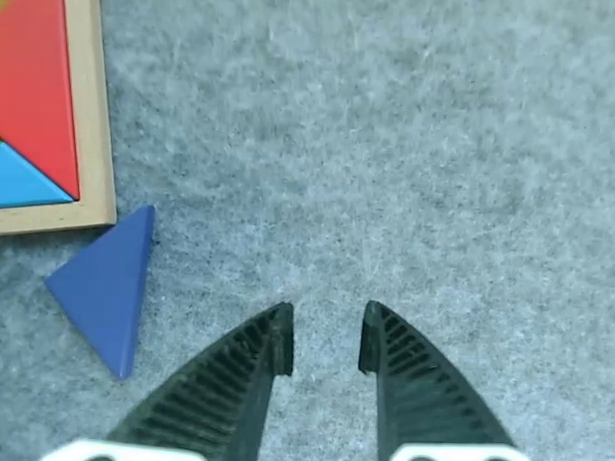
Prompt: How far into the scene is pixel 296,296, counting from the camera?
Response: ~17.6 centimeters

Prompt: i need the depth for pixel 301,202
Response: ~17.8 centimeters

Prompt: Range to pixel 98,34?
Response: ~17.4 centimeters

Prompt: How far does the camera sit from pixel 547,202?
Response: ~17.8 centimeters

Prompt: Estimate the real-world distance between pixel 2,93 and pixel 296,296.
Response: ~13.3 centimeters

Prompt: Estimate how far from the lens pixel 2,93 is.
Response: ~17.0 centimeters

Prompt: Give the depth of pixel 149,285 relative to the camera.
Response: ~17.6 centimeters

